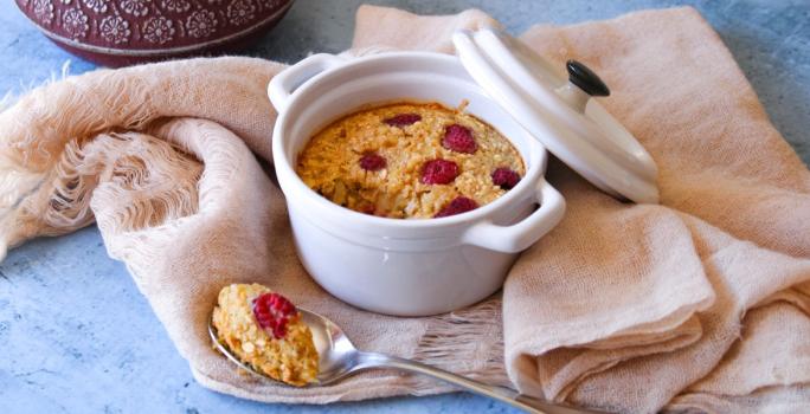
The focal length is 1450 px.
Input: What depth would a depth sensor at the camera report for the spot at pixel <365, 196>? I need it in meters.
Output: The range from the camera to the spot at pixel <365, 196> is 0.555 metres.
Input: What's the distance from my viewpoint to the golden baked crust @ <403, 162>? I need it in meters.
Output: The golden baked crust @ <403, 162> sits 0.559 metres from the camera.
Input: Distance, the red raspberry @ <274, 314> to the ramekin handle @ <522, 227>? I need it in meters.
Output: The distance separating the red raspberry @ <274, 314> and the ramekin handle @ <522, 227> is roughly 0.093 metres.
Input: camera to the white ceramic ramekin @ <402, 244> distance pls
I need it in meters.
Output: From the look of it, the white ceramic ramekin @ <402, 244> is 0.516 metres from the camera.
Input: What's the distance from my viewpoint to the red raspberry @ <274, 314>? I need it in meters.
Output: The image puts the red raspberry @ <274, 314> at a depth of 0.515 metres.
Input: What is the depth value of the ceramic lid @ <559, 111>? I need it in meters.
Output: The camera sees the ceramic lid @ <559, 111> at a depth of 0.535 metres.
